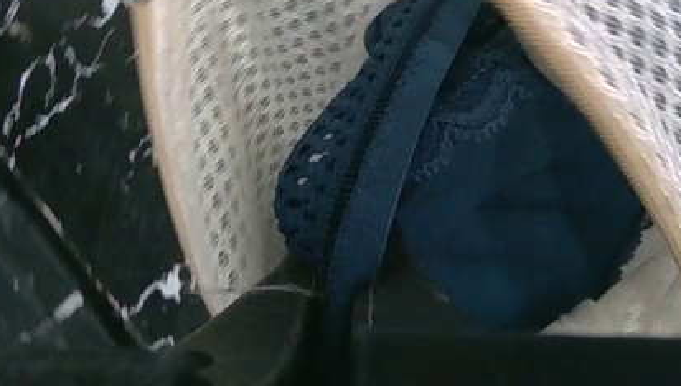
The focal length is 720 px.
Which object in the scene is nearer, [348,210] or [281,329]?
[281,329]

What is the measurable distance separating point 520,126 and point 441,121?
0.018 m

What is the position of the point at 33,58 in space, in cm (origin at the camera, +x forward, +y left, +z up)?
(28.0, 11.8, 5.2)

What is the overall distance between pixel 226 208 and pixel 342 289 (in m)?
0.085

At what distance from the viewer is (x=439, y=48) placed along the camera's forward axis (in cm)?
12.0

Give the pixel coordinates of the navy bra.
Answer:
(515, 185)

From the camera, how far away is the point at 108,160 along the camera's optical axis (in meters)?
0.276

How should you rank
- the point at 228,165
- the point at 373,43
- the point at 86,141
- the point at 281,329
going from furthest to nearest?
the point at 86,141 > the point at 228,165 > the point at 373,43 > the point at 281,329

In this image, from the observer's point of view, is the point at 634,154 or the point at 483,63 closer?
the point at 634,154

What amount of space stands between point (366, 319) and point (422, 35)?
55mm

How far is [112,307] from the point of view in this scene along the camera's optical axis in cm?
28.3

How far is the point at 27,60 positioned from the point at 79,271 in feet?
0.276

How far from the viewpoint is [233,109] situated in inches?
6.97

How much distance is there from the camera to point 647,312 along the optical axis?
0.153 m

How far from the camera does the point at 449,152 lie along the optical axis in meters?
0.132

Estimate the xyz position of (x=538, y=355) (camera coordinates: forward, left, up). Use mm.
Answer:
(33, -9, -8)

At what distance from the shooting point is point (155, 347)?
0.910 ft

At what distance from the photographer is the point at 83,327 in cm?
28.7
